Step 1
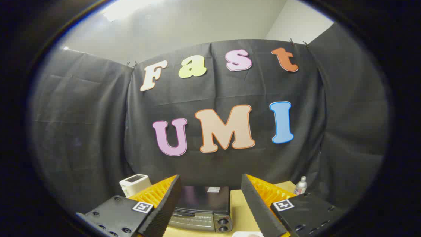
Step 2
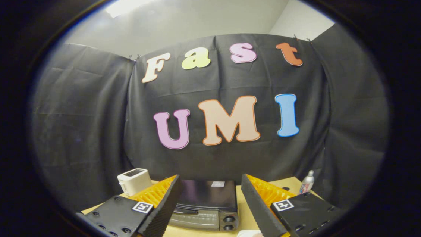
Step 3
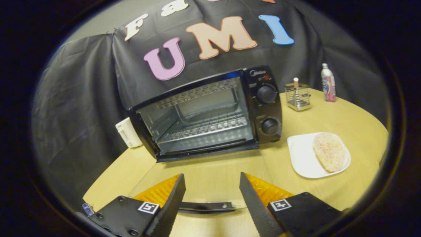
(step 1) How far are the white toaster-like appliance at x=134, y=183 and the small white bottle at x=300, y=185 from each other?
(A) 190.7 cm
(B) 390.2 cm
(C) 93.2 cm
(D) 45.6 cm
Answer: C
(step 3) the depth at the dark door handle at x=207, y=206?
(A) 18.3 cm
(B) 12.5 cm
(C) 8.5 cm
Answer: B
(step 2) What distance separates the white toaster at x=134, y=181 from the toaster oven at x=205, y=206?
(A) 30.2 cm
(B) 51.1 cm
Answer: B
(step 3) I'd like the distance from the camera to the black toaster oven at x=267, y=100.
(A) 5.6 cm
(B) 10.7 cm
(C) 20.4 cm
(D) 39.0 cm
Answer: C
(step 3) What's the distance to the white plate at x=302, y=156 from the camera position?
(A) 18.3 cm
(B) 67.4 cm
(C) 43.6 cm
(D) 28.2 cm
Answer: A
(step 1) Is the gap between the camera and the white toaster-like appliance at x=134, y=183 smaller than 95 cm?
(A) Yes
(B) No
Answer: A
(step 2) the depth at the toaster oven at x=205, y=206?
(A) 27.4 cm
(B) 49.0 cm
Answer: A
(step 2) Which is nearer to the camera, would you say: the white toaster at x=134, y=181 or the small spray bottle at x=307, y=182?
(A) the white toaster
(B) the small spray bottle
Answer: B
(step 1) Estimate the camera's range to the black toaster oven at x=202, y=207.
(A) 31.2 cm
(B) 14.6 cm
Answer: A
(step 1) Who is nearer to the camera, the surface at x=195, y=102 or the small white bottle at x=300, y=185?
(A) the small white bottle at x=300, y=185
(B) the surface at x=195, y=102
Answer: A
